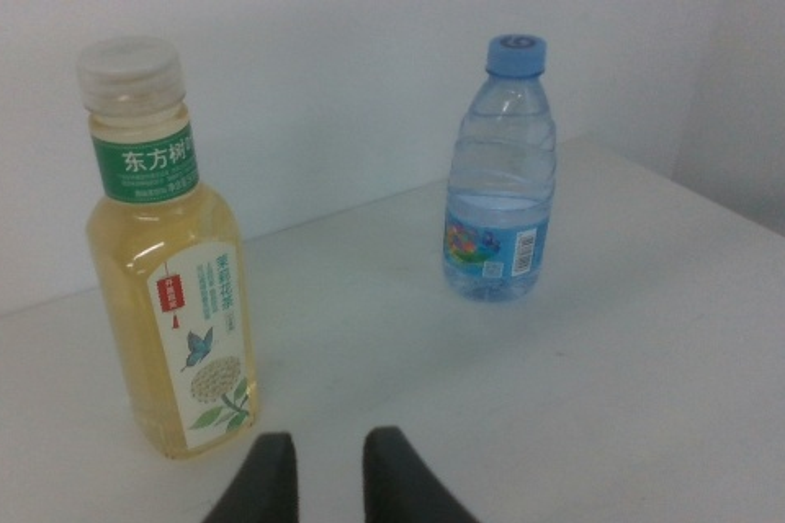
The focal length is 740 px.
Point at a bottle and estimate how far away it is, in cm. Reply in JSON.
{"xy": [162, 226], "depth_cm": 31.8}
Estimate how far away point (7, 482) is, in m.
0.392
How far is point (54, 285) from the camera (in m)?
0.517
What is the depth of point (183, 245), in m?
0.324
